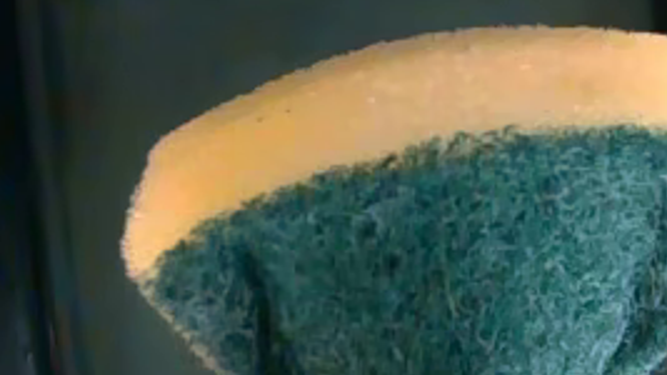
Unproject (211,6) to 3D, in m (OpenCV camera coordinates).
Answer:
(-0.032, -0.049, 0.231)

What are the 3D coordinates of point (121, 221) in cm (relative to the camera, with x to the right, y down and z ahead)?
(-5.6, 0.9, 23.7)

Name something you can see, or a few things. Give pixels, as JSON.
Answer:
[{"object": "yellow-and-green sponge", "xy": [445, 231]}]

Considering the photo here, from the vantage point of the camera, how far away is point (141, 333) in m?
0.238

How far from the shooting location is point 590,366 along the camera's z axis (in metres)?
0.074

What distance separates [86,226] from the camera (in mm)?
239

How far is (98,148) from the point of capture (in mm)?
237

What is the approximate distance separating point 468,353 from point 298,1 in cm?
17.2

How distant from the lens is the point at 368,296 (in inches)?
2.78

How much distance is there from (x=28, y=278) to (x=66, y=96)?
1.95 inches

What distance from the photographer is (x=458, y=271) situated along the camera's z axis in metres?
0.068

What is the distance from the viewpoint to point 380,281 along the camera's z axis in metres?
0.070

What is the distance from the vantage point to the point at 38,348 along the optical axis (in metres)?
0.236

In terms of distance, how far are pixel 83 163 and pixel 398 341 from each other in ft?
0.598
